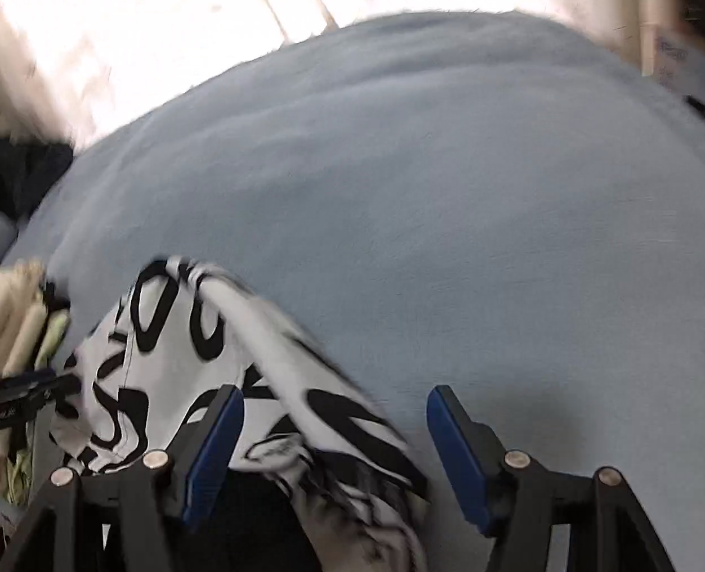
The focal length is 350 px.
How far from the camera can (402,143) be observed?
0.287 metres

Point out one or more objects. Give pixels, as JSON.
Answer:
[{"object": "garment", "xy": [199, 351]}]

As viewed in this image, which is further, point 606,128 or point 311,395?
point 606,128

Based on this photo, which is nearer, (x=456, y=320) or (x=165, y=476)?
(x=165, y=476)

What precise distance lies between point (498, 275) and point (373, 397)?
0.100 meters

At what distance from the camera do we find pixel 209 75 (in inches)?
29.00

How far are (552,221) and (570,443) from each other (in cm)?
14.1

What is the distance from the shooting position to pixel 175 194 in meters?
0.357

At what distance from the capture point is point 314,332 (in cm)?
20.4

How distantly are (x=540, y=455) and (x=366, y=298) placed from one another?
0.132 meters

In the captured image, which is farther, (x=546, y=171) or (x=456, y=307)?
(x=546, y=171)

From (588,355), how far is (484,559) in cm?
11.5

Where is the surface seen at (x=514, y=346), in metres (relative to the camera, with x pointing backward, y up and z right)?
(-0.166, -0.031, 0.085)

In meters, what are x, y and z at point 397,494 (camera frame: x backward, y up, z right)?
(-0.124, -0.086, 0.020)

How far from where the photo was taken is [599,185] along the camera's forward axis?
0.206m

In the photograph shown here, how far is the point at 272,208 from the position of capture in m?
0.282

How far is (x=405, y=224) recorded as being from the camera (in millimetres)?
232

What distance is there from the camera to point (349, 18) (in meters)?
0.645
